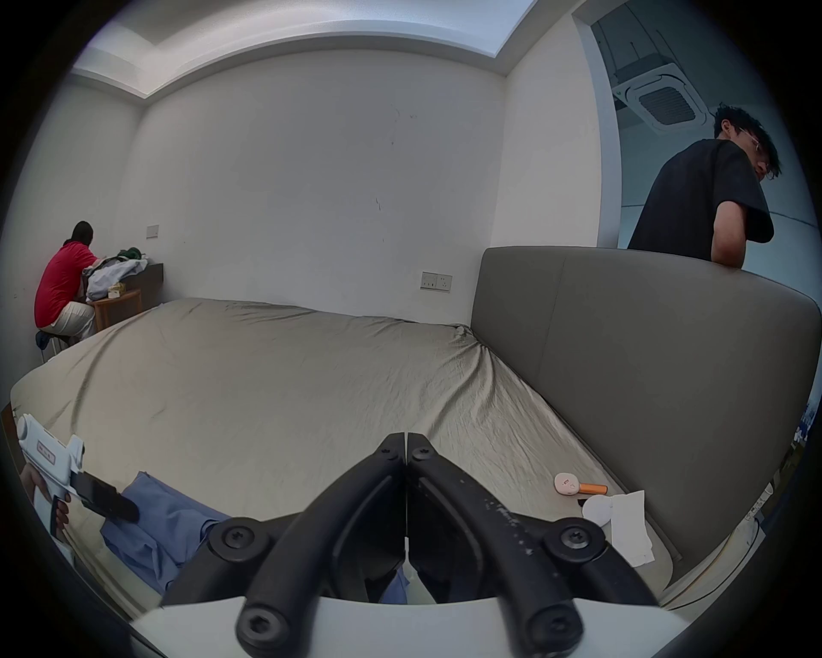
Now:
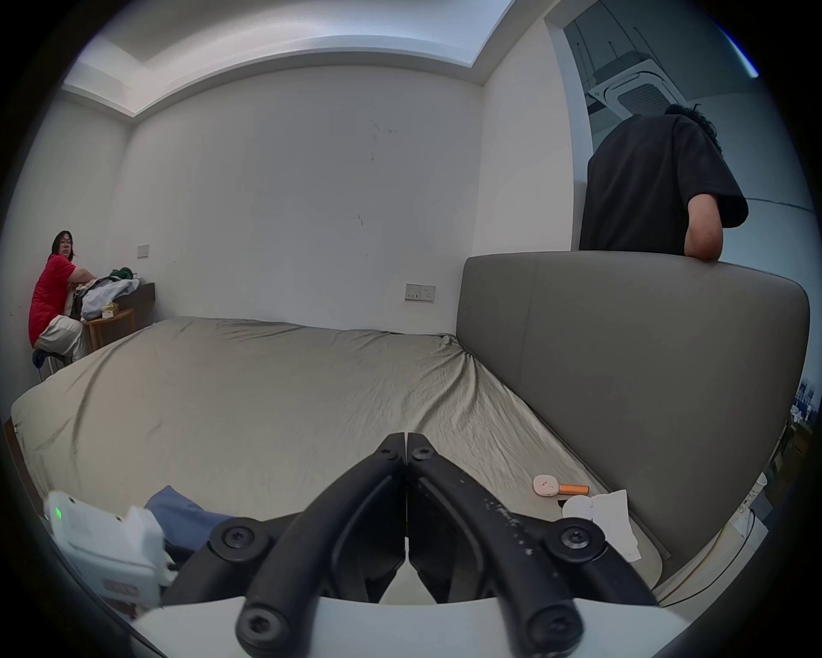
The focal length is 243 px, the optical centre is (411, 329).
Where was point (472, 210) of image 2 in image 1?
[492, 201]
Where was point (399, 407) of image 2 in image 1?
[417, 397]
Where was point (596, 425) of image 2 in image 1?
[617, 425]
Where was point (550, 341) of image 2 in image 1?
[574, 337]
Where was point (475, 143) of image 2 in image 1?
[498, 134]
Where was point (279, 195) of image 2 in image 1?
[295, 176]
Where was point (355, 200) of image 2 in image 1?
[373, 184]
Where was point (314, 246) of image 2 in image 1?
[329, 229]
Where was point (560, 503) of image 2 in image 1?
[580, 502]
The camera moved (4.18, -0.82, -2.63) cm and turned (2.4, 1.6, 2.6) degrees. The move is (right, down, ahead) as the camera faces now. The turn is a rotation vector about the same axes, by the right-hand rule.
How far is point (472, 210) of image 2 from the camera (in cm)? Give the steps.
Same point in image 1: (492, 201)
Lens distortion: too large to triangulate
Depth by eye ~ 136.2 cm
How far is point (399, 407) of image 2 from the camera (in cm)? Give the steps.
Same point in image 1: (417, 397)
Lens distortion: small
Corrected for the turn = (417, 397) rotated by (-2.4, -1.6, -2.6) degrees = (414, 408)
Shift in x = 414 - 399 = 15 px
Pixels from centre = 414 - 411 = 3 px
Depth = (focal length * move right - pixels from centre * move ahead) / shift = (243 * 4.18 - 3 * (-2.63)) / 15 = (1015.74 - (-7.89)) / 15 = 1023.63 / 15 = 68.2 cm
